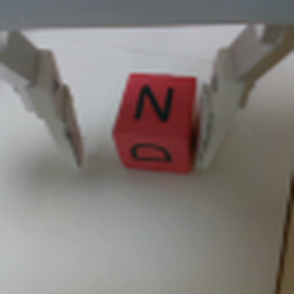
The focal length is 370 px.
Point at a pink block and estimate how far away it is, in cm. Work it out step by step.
Location: (148, 120)
Opposite edges: (151, 168), (156, 73)
Size in the image = √((156 - 151)² + (168 - 73)²) = 95 px
True size ≈ 4.4 cm
Depth = focal length · true size / size in the image = 370 · 4.4 / 95 = 17.1 cm
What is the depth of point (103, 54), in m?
0.237
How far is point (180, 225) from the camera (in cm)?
17.0
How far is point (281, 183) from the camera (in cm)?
17.5
